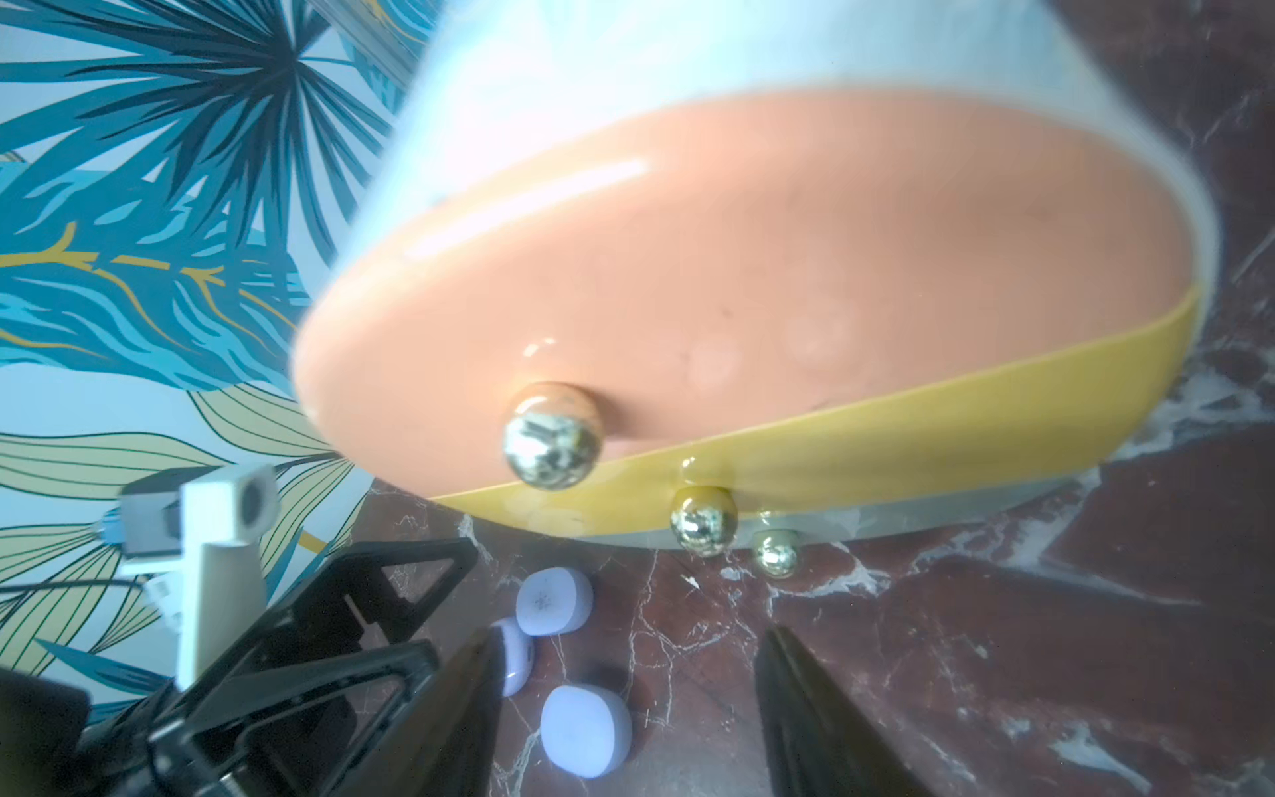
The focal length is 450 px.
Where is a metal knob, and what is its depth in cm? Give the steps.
Position in the image: (555, 436)
Endpoints: (542, 489), (564, 384)
Size in pixels = sqrt((564 - 542)^2 + (489 - 384)^2) = 107 px
True size: about 1.7 cm
Distance from the camera = focal length * true size / size in pixels = 450 * 1.7 / 107 = 7.1 cm
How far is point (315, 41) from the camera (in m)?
0.541
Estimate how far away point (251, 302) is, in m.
0.522
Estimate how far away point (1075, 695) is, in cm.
18.1
